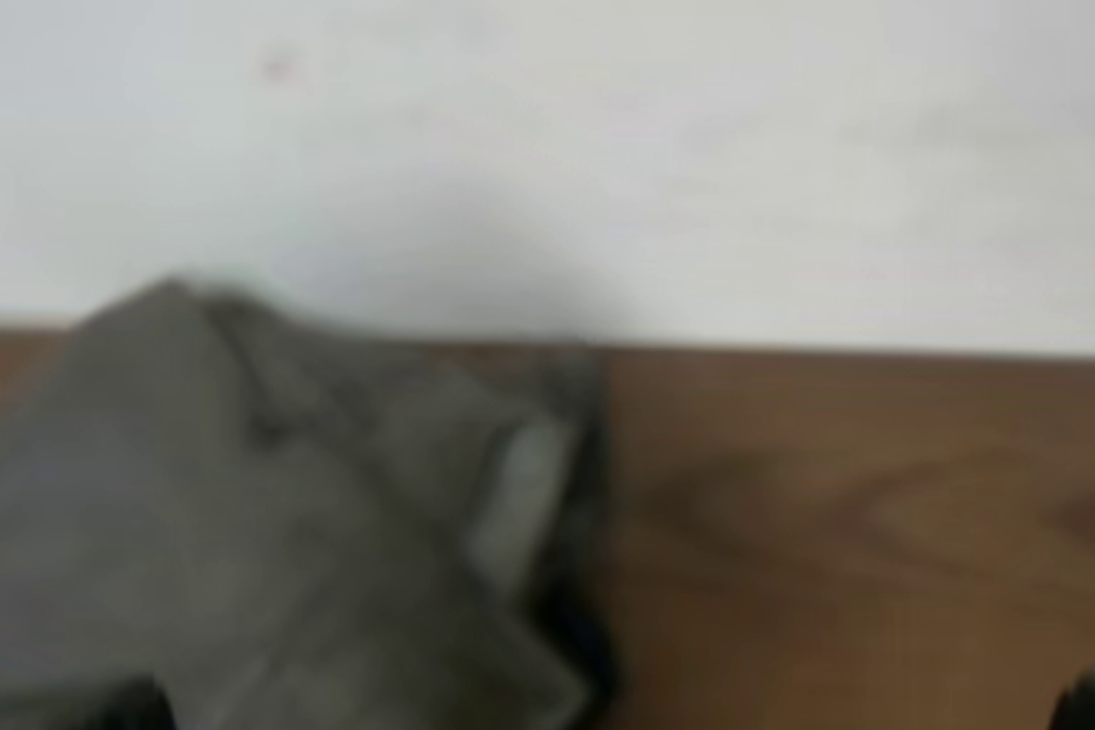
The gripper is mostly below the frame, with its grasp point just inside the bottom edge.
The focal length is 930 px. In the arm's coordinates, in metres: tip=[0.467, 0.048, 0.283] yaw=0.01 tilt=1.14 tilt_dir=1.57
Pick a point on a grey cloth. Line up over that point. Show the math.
Grey cloth: at (186, 597)
Spot straight below the gripper: below the picture
Error right in the picture ≈ -0.152 m
Error up in the picture ≈ 0.124 m
Picture right, in the arm's axes = (cos(yaw), sin(yaw)) = (cos(0.01), sin(0.01)) = (1.000, 0.010)
Picture up, in the arm's axes = (-sin(yaw), cos(yaw)) = (-0.010, 1.000)
Move = error right * picture right + error up * picture up = -0.152 * (1.000, 0.010) + 0.124 * (-0.010, 1.000) = (-0.153, 0.122) m
Goal = tip + move = (0.467, 0.048) + (-0.153, 0.122) = (0.314, 0.170) m
Length of the move = sqrt((-0.153)^2 + 0.122^2) = 0.196 m
Lined up before the move (within 0.02 m)? 0.196 >= 0.02, so no
